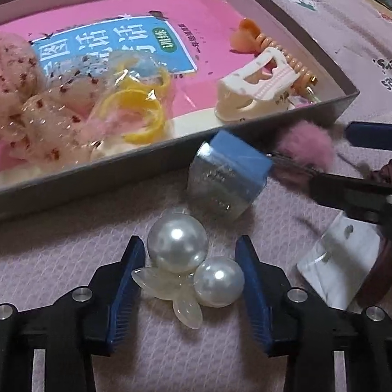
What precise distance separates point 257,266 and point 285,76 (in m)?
0.136

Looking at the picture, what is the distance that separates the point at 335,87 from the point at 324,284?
0.502ft

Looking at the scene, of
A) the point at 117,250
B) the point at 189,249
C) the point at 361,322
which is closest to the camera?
the point at 361,322

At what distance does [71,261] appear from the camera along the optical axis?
11.5cm

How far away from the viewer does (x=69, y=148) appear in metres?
0.123

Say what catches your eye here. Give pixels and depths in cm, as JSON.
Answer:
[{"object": "tray", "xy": [83, 180], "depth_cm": 10.9}, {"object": "pearl hair clip", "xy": [186, 265], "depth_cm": 10.0}, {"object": "lilac strawberry bedspread", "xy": [171, 373], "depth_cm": 10.1}]

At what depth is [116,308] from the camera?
7.6 centimetres

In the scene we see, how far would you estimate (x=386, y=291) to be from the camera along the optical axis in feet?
0.438

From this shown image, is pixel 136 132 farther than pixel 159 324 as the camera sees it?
Yes

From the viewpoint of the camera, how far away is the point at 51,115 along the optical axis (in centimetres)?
12.0

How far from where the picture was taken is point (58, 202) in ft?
0.390

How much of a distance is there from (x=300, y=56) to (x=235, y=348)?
22.8 centimetres

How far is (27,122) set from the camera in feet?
0.380

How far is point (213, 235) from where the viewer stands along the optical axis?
0.445 ft

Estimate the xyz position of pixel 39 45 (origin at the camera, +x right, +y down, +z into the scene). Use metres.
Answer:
(-0.129, -0.122, 0.169)

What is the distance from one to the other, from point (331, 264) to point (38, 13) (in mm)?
318

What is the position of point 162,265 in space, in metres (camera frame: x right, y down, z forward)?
(-0.013, 0.027, 0.100)

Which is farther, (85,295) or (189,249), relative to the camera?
(189,249)
